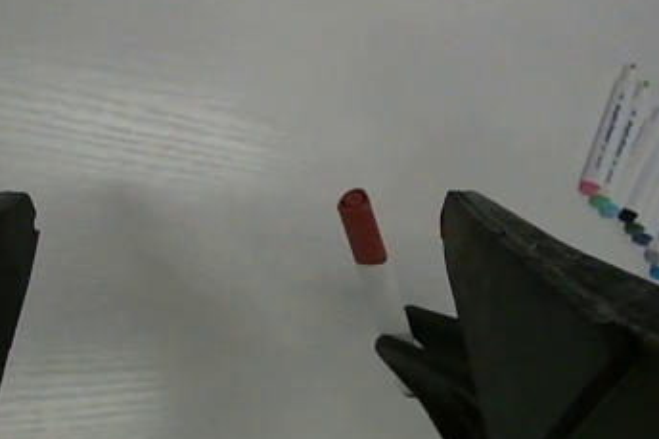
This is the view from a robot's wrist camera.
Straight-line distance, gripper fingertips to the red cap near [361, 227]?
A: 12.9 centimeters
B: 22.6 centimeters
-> A
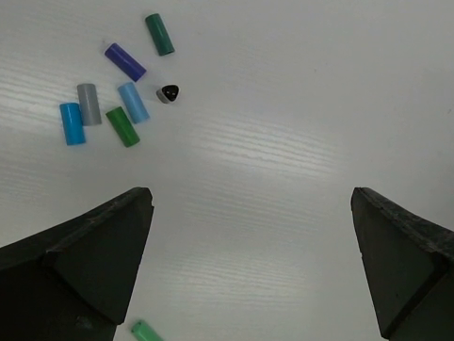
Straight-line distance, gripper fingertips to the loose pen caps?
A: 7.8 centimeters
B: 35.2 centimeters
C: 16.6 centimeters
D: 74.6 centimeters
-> C
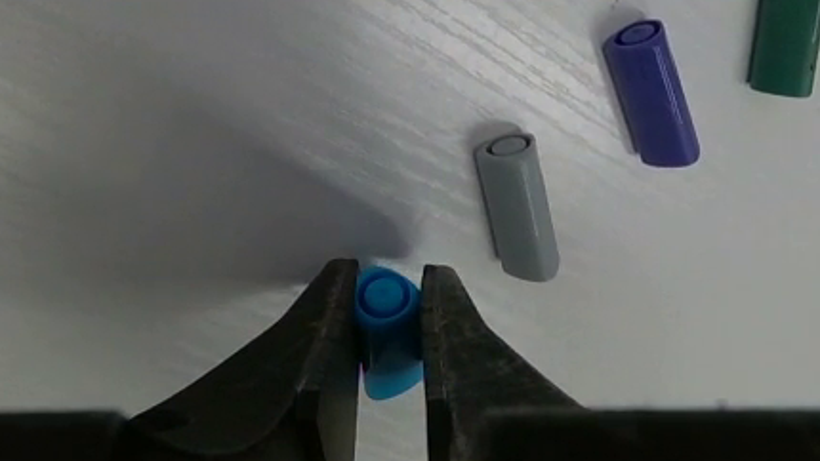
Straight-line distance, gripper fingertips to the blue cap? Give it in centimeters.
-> 1.8 centimeters.
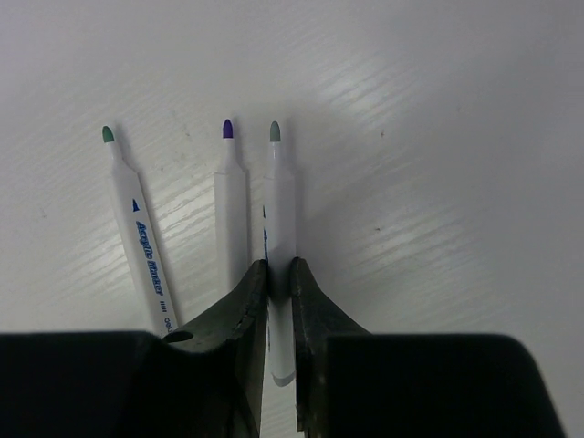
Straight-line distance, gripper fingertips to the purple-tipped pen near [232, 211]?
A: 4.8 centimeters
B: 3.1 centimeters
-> B
